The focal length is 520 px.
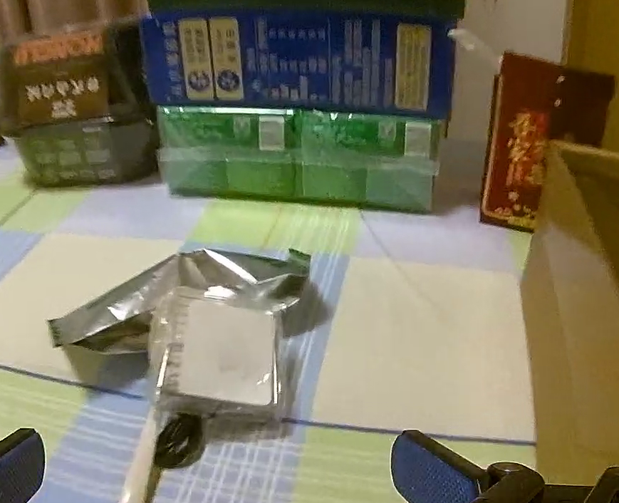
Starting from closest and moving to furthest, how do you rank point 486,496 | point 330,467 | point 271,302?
point 486,496
point 330,467
point 271,302

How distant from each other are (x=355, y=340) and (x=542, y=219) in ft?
0.522

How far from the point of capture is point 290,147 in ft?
1.557

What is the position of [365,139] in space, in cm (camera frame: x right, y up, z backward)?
(5.0, 9.7, -46.0)

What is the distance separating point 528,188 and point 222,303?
0.299 metres

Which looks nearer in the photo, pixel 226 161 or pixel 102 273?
pixel 102 273

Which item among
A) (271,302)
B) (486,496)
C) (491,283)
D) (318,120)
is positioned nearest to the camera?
(486,496)

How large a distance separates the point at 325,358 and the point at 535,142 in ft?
0.837

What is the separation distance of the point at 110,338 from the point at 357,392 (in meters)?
0.157

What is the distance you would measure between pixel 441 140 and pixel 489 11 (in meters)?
0.466

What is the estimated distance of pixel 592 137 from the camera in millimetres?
400

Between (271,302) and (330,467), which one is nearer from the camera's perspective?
(330,467)

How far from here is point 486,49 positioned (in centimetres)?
39.1

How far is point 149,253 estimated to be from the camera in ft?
1.451

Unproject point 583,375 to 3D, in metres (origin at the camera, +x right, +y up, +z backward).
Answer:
(0.132, -0.054, -0.226)

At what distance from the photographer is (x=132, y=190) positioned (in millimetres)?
537

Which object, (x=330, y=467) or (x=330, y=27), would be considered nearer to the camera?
(x=330, y=467)

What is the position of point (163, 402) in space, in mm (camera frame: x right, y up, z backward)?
(-78, -82, -274)

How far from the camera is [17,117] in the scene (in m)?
0.480

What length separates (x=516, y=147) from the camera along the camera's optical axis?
43.0 cm

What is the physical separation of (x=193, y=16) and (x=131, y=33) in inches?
3.70

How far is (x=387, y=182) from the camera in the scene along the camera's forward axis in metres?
0.479

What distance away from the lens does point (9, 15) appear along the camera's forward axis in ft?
4.255
